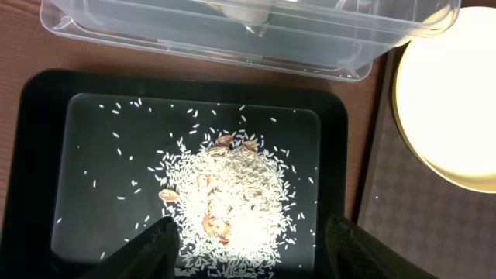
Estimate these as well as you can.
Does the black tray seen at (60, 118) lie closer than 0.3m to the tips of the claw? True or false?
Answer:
true
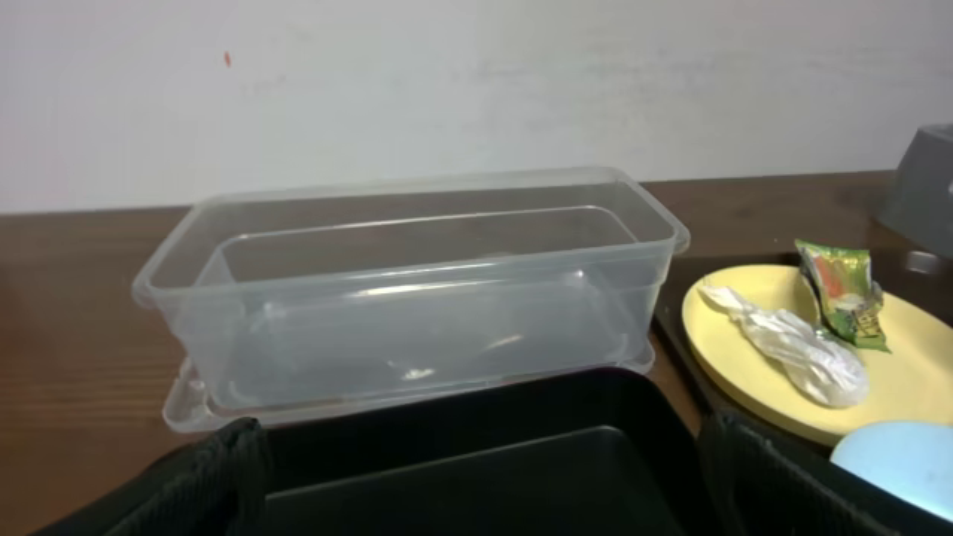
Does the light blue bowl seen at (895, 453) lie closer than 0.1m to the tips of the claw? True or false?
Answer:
false
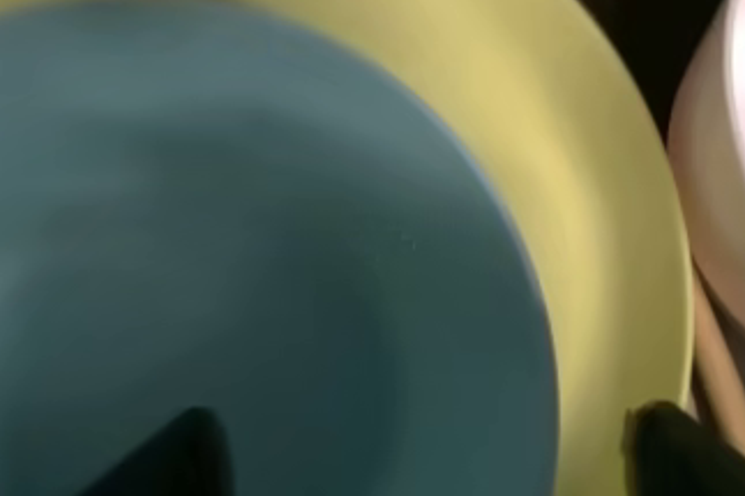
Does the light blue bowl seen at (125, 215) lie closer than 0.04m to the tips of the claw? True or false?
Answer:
false
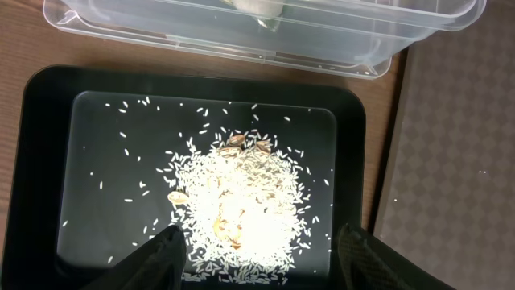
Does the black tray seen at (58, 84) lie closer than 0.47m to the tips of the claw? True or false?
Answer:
true
